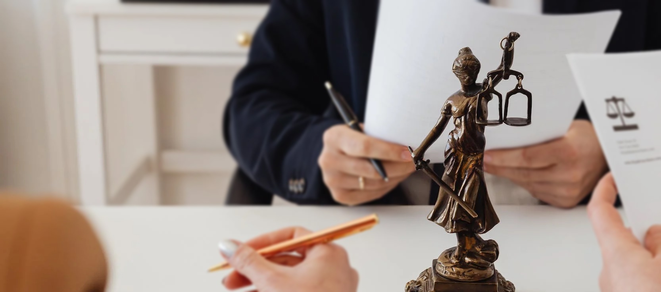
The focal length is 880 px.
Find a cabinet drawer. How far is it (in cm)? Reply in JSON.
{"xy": [175, 34], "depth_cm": 162.7}
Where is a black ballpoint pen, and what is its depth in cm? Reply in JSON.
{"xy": [351, 122], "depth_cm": 94.4}
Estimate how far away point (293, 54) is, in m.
1.304
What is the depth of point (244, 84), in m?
1.287
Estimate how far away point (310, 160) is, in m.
1.094
